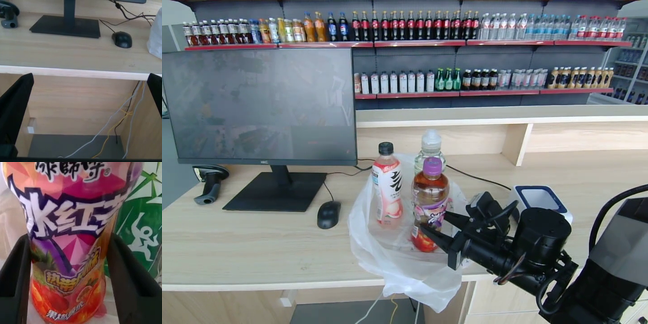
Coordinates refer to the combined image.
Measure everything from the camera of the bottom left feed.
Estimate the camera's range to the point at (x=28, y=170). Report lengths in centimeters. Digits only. 6.8
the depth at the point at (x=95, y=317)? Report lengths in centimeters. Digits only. 17.0
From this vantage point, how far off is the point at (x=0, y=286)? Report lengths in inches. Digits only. 3.2
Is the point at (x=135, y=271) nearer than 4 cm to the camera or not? no
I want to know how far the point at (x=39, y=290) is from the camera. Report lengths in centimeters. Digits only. 12.9
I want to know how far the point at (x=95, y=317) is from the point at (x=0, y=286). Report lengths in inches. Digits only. 4.4
